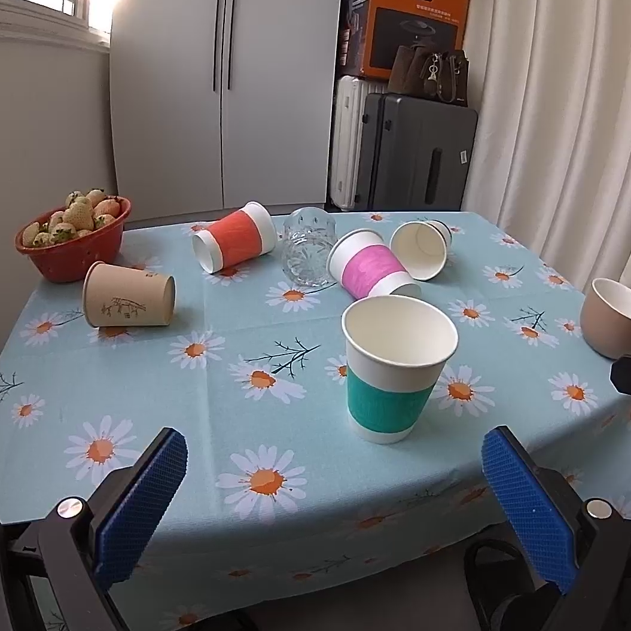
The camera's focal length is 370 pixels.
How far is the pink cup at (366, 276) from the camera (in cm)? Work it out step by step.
True span ≈ 6.1 cm
Edge pixels: (348, 291), (394, 256)
Span in pixels = √((394 − 348)² + (291 − 256)²) = 58 px
Distance = focal length × true span / span in pixels = 370 × 6.1 / 58 = 38.9 cm
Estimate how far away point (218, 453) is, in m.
0.249
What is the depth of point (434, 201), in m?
1.352
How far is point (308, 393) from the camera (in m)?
0.305
